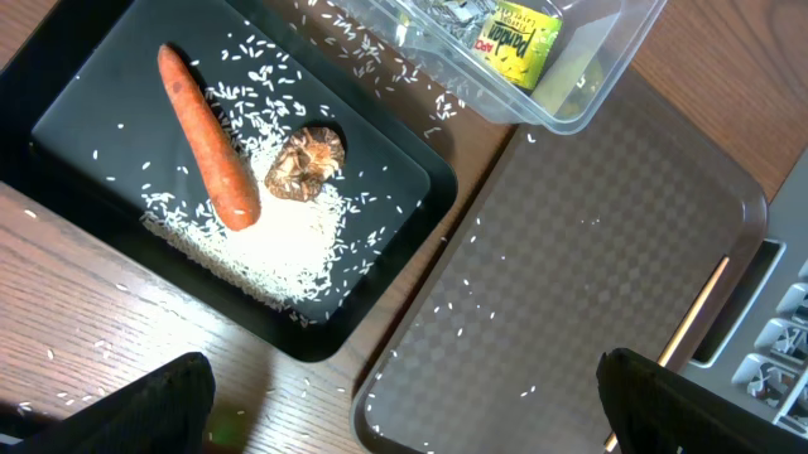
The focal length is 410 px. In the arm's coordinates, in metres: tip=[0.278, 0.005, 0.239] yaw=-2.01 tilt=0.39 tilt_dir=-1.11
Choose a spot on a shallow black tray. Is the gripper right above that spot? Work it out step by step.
Shallow black tray: at (80, 80)
Going straight down, the gripper lands at: (330, 223)
Gap right in the image ≈ -0.168 m
Gap up in the image ≈ 0.103 m
Image right, in the arm's axes = (cos(yaw), sin(yaw)) = (cos(-2.01), sin(-2.01)) = (-0.425, -0.905)
Image up, in the arm's axes = (-sin(yaw), cos(yaw)) = (0.905, -0.425)
Move = gap right × image right + gap up × image up = -0.168 × (-0.425, -0.905) + 0.103 × (0.905, -0.425) = (0.165, 0.108) m
Target = tip + move = (0.278, 0.005) + (0.165, 0.108) = (0.443, 0.113) m
Length of the move = √(0.165² + 0.108²) = 0.197 m
Lined up (within 0.02 m)? 0.197 ≥ 0.02, so no
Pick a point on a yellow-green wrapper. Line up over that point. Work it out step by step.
Yellow-green wrapper: at (520, 30)
Going straight down, the gripper lands at: (330, 223)
Gap right in the image ≈ 0.150 m
Gap up in the image ≈ 0.154 m
Image right, in the arm's axes = (cos(yaw), sin(yaw)) = (cos(-2.01), sin(-2.01)) = (-0.425, -0.905)
Image up, in the arm's axes = (-sin(yaw), cos(yaw)) = (0.905, -0.425)
Move = gap right × image right + gap up × image up = 0.150 × (-0.425, -0.905) + 0.154 × (0.905, -0.425) = (0.076, -0.201) m
Target = tip + move = (0.278, 0.005) + (0.076, -0.201) = (0.354, -0.196) m
Length of the move = √(0.076² + (-0.201)²) = 0.215 m
Lined up before the move (within 0.02 m)? 0.215 ≥ 0.02, so no
